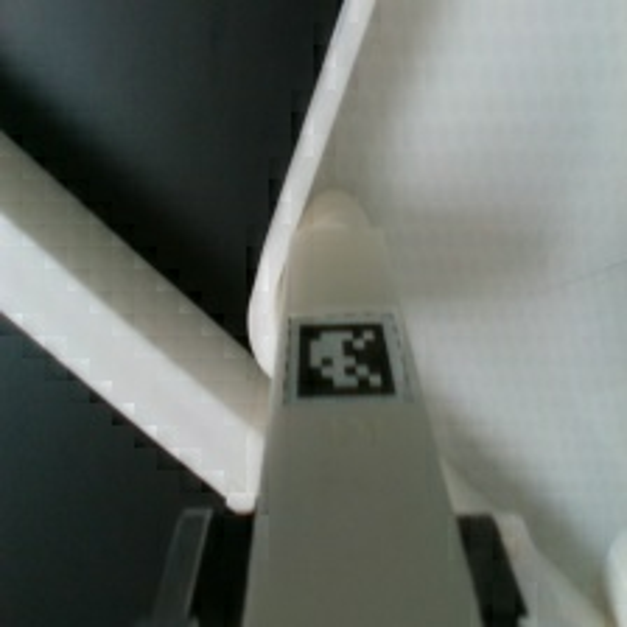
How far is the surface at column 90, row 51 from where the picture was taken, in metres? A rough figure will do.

Its depth is about 0.16 m.

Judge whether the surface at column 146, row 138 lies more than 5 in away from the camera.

yes

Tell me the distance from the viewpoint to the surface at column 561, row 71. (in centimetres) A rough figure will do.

16 cm, roughly.

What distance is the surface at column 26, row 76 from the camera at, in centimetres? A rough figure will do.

Depth: 17 cm.

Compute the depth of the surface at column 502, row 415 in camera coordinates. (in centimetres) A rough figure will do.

About 19 cm from the camera.

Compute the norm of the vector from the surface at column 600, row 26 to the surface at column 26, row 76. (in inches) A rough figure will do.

Best guess: 8 in.

